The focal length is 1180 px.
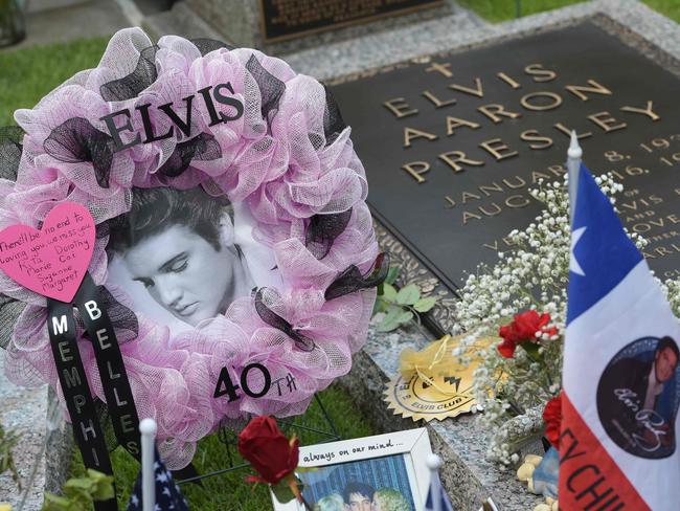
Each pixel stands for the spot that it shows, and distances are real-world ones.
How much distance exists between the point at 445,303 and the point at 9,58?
339cm

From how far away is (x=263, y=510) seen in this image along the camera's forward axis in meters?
2.90

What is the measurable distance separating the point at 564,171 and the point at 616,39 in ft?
3.53

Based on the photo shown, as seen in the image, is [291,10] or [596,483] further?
[291,10]

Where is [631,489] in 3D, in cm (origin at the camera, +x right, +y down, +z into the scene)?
(52, 42, 209)

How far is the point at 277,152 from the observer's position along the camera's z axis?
2.70m

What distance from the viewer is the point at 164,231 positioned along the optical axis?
2725 millimetres

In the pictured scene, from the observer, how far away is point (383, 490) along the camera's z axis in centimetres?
262

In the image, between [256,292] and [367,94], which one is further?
[367,94]

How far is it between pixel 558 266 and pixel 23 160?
120cm

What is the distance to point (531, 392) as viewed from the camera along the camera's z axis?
8.33 feet

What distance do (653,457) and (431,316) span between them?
1.22m

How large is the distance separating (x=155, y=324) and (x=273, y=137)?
50cm

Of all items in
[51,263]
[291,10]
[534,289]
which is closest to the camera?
[51,263]

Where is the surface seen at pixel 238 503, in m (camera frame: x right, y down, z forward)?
(-0.25, 0.61, 2.92)

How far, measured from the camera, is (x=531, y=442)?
270 cm

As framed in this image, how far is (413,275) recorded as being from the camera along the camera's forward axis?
135 inches

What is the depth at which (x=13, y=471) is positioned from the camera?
2.54 meters

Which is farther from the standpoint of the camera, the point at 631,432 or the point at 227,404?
the point at 227,404

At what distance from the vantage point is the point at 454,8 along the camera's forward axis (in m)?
5.53

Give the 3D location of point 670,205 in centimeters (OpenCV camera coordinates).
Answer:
(99, -15, 352)

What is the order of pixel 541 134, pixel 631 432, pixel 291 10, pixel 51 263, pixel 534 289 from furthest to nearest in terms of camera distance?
pixel 291 10 > pixel 541 134 > pixel 534 289 > pixel 51 263 > pixel 631 432

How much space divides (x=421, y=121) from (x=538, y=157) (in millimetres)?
506
